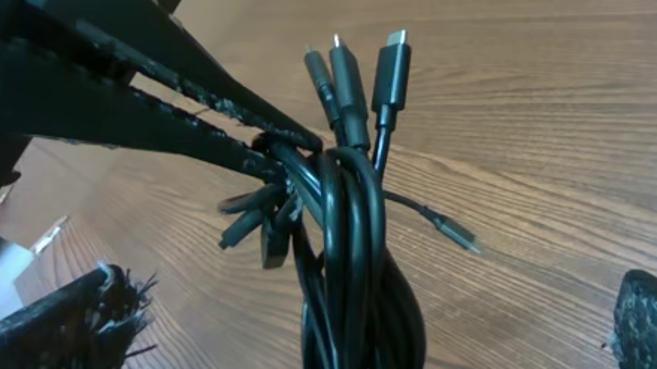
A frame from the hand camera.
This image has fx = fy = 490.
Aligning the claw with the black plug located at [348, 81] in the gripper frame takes 1.1 centimeters to the left and 1.9 centimeters up.
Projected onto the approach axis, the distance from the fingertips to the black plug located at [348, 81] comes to 6.6 centimeters.
